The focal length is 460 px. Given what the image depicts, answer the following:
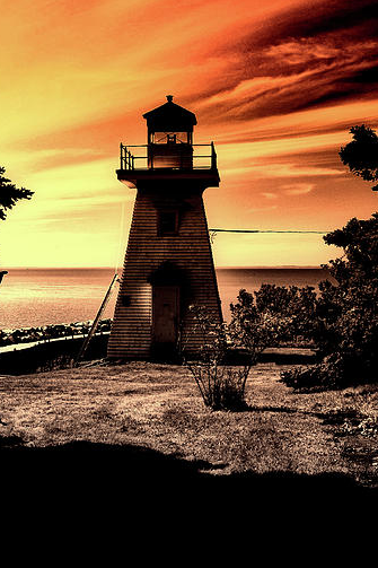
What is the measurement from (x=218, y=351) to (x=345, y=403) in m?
3.83

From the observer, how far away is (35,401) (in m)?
14.3

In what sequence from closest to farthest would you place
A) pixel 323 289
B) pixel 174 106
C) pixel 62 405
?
pixel 62 405, pixel 323 289, pixel 174 106

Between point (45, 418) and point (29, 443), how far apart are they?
7.59ft

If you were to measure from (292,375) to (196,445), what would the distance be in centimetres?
785

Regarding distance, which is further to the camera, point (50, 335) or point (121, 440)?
point (50, 335)

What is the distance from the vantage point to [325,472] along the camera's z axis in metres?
7.62

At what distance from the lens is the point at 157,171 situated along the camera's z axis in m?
23.9

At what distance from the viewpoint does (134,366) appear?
22759mm

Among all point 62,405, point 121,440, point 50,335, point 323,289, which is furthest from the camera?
point 50,335

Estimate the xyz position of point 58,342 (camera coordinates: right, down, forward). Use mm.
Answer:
(-9331, 4166, 32618)

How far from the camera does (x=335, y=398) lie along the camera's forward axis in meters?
13.7

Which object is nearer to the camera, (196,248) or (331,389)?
(331,389)

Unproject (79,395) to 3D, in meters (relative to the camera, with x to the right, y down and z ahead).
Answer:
(-3.66, 3.72, 15.28)

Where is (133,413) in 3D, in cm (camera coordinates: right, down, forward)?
(-149, 347, 1231)

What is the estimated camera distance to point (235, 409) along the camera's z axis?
12829mm

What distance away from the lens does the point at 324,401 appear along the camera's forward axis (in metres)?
13.4

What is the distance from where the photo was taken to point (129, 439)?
387 inches

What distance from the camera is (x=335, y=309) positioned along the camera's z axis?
15.8 m

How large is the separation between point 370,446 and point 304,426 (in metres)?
1.97

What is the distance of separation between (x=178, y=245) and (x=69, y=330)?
68.9ft

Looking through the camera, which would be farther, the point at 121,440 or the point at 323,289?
the point at 323,289

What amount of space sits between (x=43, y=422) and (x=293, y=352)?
1948 centimetres
